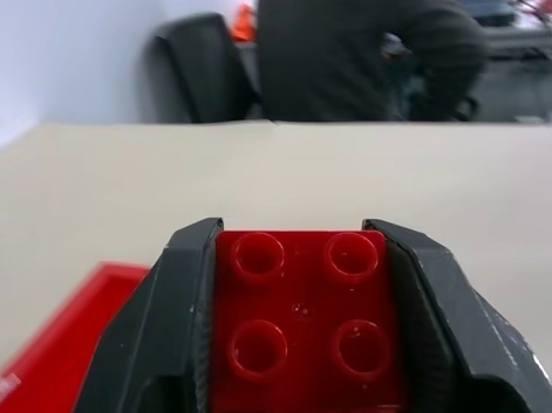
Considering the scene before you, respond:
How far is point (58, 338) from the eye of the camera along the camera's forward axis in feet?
0.747

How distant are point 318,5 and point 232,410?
0.926 meters

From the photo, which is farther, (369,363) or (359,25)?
(359,25)

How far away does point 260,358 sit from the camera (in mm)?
75

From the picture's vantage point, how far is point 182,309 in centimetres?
6.4

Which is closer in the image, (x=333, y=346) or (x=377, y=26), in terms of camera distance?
(x=333, y=346)

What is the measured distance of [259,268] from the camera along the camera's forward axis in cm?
8.3

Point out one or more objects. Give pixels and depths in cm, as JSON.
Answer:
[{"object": "red brick", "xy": [309, 329], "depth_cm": 7.7}]

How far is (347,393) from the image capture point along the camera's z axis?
72 millimetres

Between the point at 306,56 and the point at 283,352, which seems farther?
the point at 306,56

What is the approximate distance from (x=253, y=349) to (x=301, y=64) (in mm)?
929

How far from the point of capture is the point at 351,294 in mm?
80

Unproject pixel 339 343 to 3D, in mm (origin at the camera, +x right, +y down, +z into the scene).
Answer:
(10, 22, 75)

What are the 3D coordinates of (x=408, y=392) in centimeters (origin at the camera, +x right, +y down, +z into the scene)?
(2.0, 2.9, 7.1)

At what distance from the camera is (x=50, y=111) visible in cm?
75.2

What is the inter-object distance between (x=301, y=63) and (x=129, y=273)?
30.18 inches

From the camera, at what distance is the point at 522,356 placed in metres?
0.062

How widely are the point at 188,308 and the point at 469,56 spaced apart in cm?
90.0
